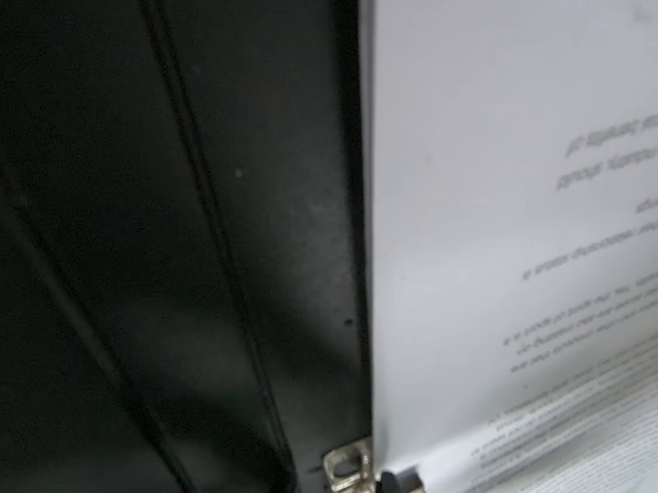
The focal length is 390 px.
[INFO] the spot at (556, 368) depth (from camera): 107 mm.
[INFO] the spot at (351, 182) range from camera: 59 mm.
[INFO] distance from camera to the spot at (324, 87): 52 mm.
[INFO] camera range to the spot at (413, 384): 87 mm.
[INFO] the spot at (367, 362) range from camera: 81 mm.
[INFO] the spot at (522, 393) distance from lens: 107 mm.
